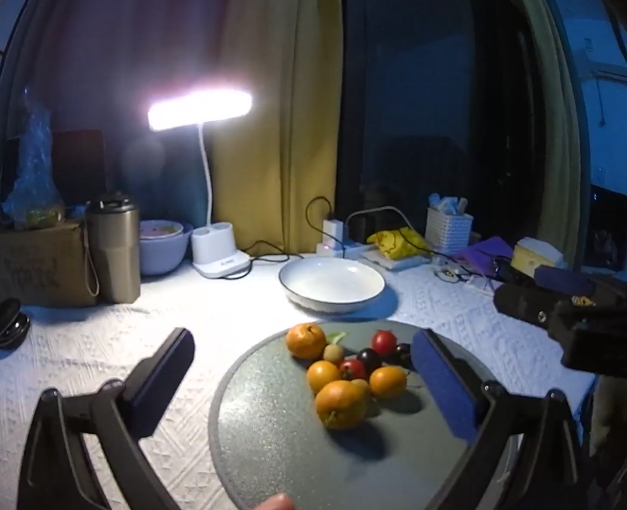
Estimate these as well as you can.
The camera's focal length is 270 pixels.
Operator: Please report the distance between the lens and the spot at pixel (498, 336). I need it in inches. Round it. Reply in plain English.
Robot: 13 in or so.
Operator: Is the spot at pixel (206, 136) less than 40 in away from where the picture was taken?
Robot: yep
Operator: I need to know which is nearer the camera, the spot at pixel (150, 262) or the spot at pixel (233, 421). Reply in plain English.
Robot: The spot at pixel (233, 421).
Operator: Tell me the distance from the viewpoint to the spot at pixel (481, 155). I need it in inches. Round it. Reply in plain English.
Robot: I'd say 36 in.
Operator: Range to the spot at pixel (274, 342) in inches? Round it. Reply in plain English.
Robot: 12 in, roughly.
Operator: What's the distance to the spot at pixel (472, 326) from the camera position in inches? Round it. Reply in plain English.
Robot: 14 in.
